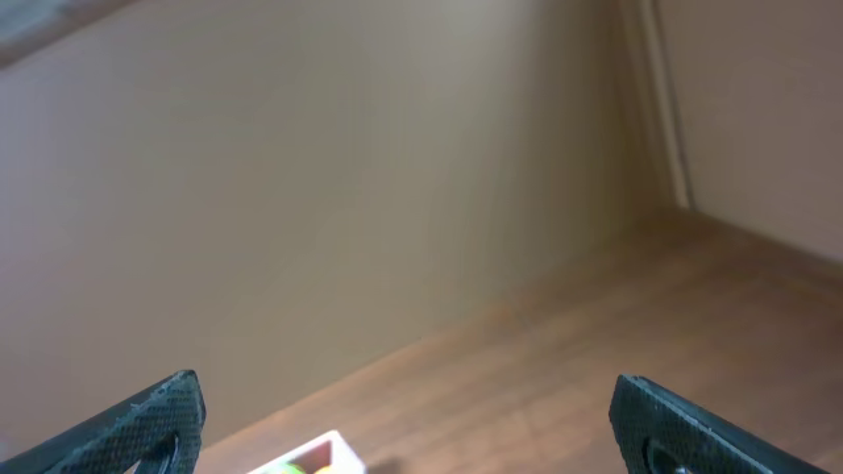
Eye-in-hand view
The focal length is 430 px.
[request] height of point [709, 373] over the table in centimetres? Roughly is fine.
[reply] 0
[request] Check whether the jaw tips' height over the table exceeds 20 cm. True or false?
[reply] true
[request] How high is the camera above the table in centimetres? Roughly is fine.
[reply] 50
